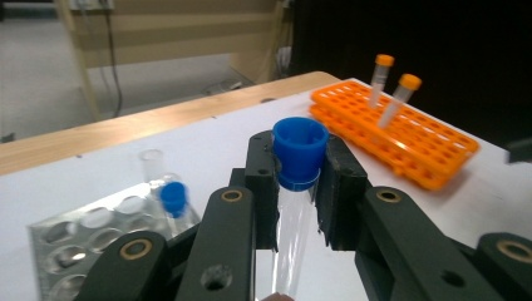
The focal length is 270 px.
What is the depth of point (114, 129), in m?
0.431
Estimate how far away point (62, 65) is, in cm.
207.7
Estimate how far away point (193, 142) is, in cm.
39.8
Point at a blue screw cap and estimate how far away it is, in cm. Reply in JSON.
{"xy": [300, 133], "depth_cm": 10.7}
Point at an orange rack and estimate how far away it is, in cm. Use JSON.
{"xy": [425, 149], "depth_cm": 36.7}
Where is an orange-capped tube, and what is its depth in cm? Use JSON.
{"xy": [409, 82], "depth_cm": 34.1}
